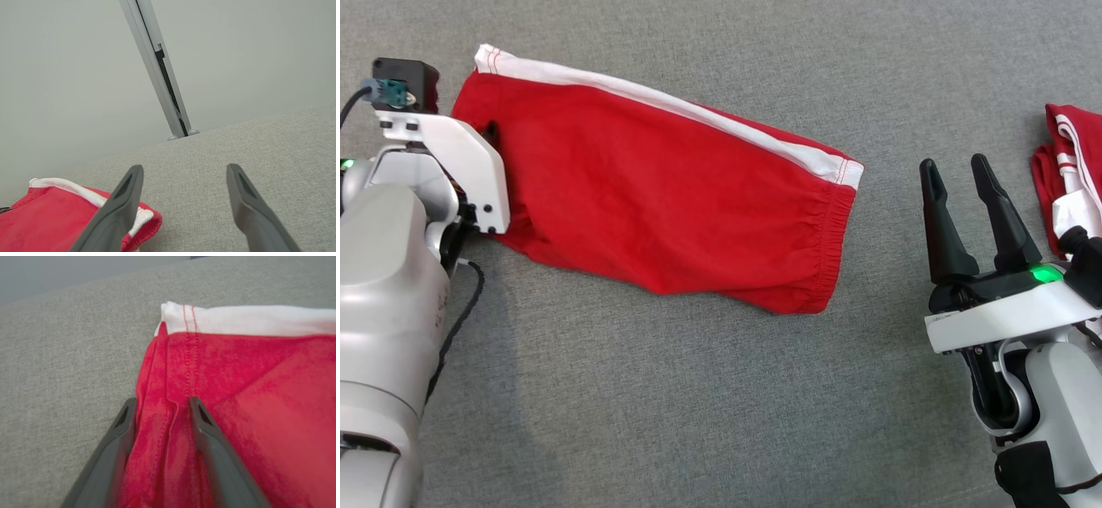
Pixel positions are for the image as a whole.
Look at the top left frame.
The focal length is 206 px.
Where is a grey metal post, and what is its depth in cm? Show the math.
Location: (159, 68)
Opposite edges: (144, 63), (168, 54)
Apparent size = √((168 - 144)² + (63 - 54)²) = 26 px
Physical size ≈ 7.1 cm
Depth = focal length · physical size / apparent size = 206 · 7.1 / 26 = 56.3 cm
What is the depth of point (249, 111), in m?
0.629
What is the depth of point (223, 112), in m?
0.636
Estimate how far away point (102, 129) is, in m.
0.668
